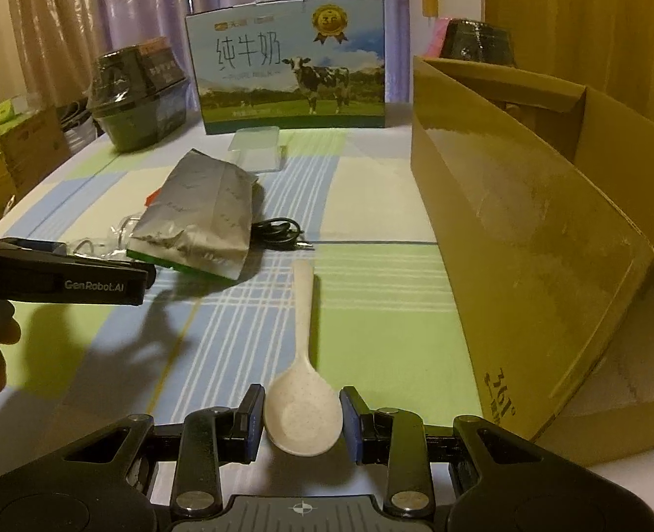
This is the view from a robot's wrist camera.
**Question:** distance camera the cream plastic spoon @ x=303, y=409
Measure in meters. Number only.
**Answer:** 0.138

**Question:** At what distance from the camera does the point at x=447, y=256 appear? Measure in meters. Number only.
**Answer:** 0.254

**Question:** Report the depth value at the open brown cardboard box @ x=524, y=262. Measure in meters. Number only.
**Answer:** 0.128

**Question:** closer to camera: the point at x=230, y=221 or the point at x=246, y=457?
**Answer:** point at x=246, y=457

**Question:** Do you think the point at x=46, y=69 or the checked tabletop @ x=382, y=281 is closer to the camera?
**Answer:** checked tabletop @ x=382, y=281

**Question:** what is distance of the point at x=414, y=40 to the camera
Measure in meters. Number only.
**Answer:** 1.121

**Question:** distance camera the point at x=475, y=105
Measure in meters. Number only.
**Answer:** 0.165

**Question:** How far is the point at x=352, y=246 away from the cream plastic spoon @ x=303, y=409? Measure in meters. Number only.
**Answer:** 0.166

